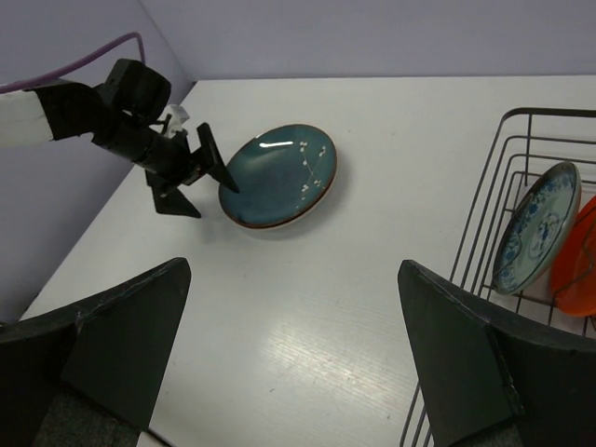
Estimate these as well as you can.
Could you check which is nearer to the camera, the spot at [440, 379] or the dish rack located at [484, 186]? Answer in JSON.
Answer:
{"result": "spot at [440, 379]"}
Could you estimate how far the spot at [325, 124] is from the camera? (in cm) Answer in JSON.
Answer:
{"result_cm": 68.9}
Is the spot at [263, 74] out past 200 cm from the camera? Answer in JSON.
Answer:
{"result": false}
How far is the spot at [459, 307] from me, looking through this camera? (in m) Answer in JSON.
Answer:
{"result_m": 0.093}
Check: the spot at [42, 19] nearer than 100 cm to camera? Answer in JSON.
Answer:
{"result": true}
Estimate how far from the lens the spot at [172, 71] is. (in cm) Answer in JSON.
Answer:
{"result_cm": 94.6}
